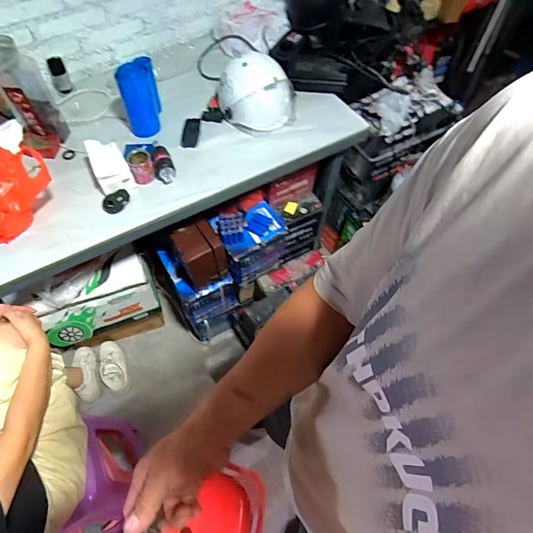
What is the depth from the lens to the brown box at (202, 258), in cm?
118.5
